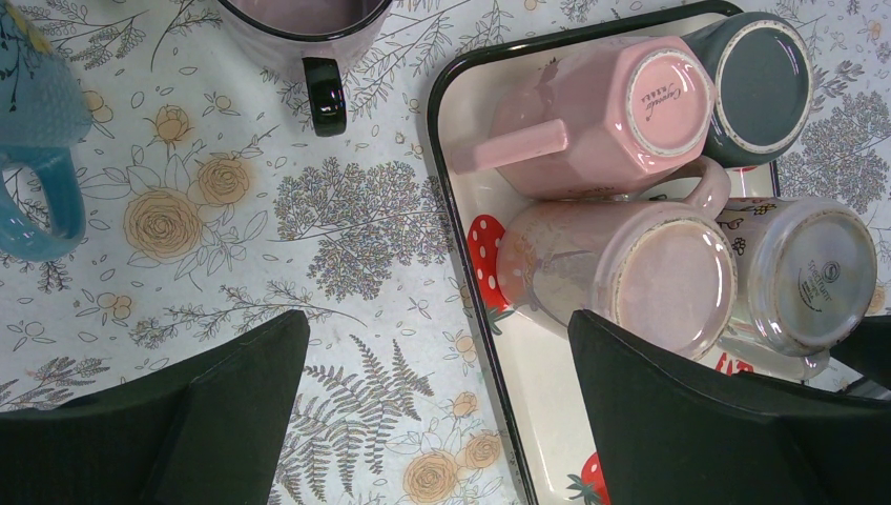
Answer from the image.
With respect to the blue mug at pixel 44,115, the fingertips show up on the right side of the frame.
Along the image's vertical axis, the mauve mug at pixel 307,37 is displaced from the blue mug at pixel 44,115 in this direction: up.
Along the image's vertical axis, the pink faceted mug at pixel 601,121 is displaced from the mauve mug at pixel 307,37 in this direction: down.
In image terms, to be aligned with the gripper, the tray at pixel 533,381 must travel to the left.
In image coordinates, the gripper lies on the following side of the mauve mug at pixel 307,37: right.
To place the pink faceted mug at pixel 601,121 at the mauve mug at pixel 307,37, the robot would have to move it horizontally to the left in the image.
Vertical direction in the photo, the tray at pixel 533,381 to the blue mug at pixel 44,115: up.
